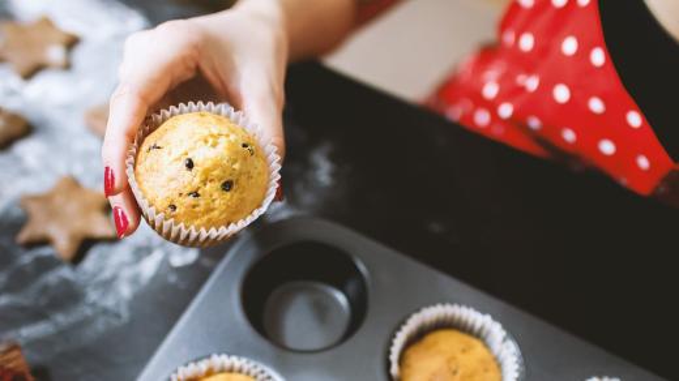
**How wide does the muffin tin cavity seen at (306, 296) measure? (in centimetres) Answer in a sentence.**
To grasp the muffin tin cavity seen at (306, 296), the gripper must open about 7.1 centimetres.

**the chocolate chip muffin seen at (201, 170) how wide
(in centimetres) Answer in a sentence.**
The real-world width of the chocolate chip muffin seen at (201, 170) is close to 6.5 centimetres.

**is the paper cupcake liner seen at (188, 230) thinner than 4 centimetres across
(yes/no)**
no

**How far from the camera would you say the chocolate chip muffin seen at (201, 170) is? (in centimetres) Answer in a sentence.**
Looking through the camera, the chocolate chip muffin seen at (201, 170) is about 48.3 centimetres away.

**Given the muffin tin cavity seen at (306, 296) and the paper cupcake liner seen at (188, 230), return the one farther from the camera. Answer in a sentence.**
When the muffin tin cavity seen at (306, 296) and the paper cupcake liner seen at (188, 230) are compared by camera distance, the farther is the muffin tin cavity.

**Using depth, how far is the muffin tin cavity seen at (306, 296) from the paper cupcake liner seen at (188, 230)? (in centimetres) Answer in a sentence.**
The estimated distance from the paper cupcake liner seen at (188, 230) to the muffin tin cavity seen at (306, 296) is 11.1 centimetres.

